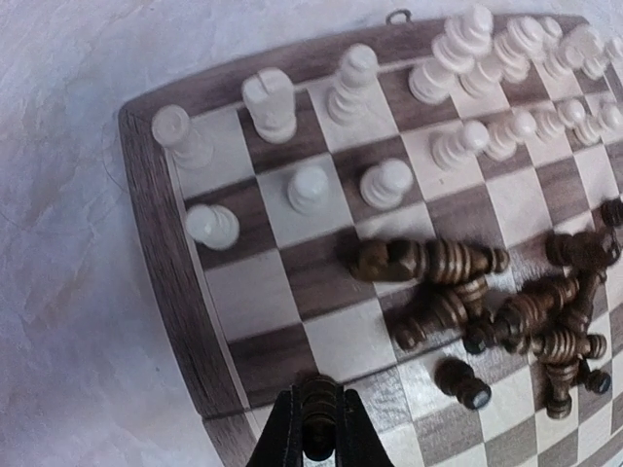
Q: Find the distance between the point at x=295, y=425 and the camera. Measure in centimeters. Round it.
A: 7 centimeters
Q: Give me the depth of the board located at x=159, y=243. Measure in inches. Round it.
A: 5 inches
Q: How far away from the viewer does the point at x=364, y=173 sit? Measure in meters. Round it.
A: 0.13 meters
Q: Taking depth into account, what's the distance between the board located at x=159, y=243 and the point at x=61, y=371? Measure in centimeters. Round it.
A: 11 centimeters
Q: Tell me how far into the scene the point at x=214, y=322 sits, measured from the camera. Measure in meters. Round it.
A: 0.13 meters
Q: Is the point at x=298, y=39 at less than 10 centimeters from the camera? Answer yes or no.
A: No
